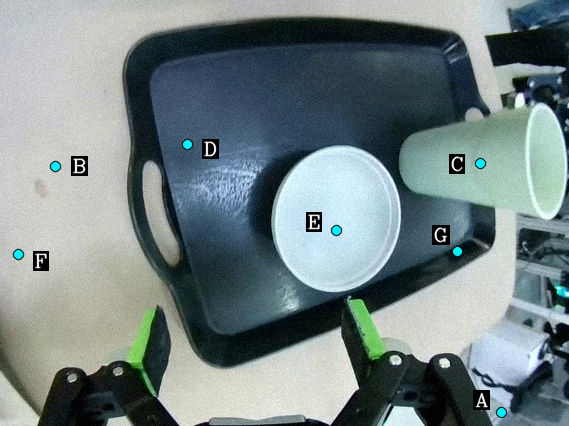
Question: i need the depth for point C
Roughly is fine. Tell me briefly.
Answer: 22 centimetres or so.

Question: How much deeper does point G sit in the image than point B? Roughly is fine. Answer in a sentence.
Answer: The gap is 14 centimetres.

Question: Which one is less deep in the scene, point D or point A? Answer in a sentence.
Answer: That would be point D.

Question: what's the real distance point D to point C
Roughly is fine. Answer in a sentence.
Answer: It's about 24 centimetres.

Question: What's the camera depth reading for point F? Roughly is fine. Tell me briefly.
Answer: Roughly 22 centimetres from the viewpoint.

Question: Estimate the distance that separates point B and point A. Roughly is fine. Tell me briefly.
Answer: Looks like 343 centimetres.

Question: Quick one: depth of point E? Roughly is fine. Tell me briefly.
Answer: Looks like 26 centimetres.

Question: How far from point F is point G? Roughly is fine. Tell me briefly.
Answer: Close to 48 centimetres.

